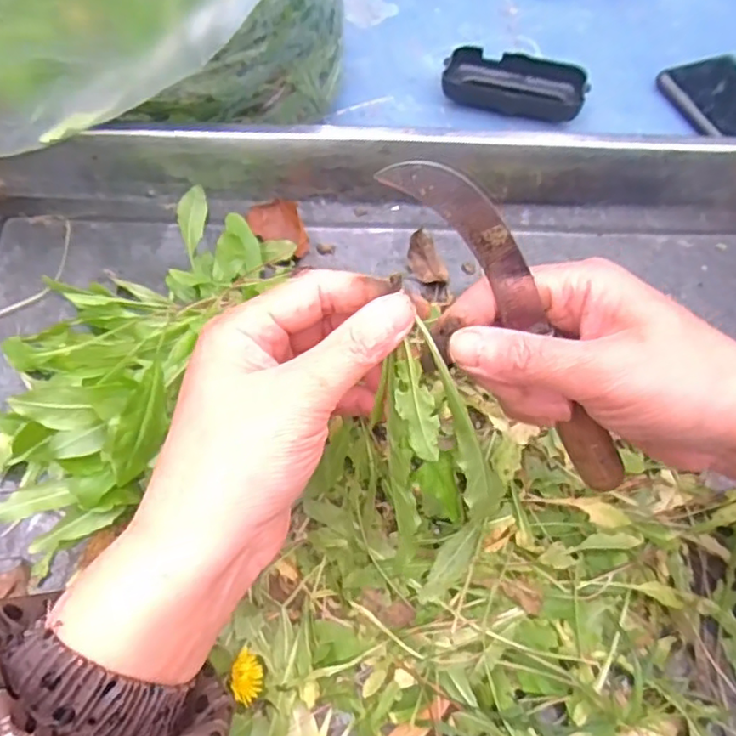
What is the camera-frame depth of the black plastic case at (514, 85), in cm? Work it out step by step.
Edges: (444, 69), (585, 98)
Real size across the view ≈ 11.6 cm
Apparent size = √((585 − 444)² + (98 − 69)²) = 144 px
Focal length ≈ 640 px
Distance from the camera = focal length × real size ÷ apparent size = 640 × 11.6 ÷ 144 = 51.6 cm
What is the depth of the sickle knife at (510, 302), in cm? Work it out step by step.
Edges: (401, 162), (622, 483)
Real size across the view ≈ 16.2 cm
Apparent size = √((622 − 401)² + (483 − 162)²) = 390 px
Distance from the camera = focal length × real size ÷ apparent size = 640 × 16.2 ÷ 390 = 26.6 cm
